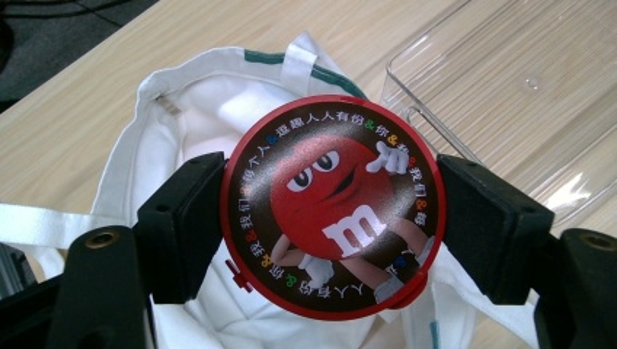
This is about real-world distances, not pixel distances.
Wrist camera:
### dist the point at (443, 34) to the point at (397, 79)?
Around 6.7 centimeters.

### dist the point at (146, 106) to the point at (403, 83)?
Around 23.4 centimeters.

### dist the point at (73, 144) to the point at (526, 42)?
Around 47.8 centimeters.

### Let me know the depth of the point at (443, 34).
Around 31.8 centimeters.

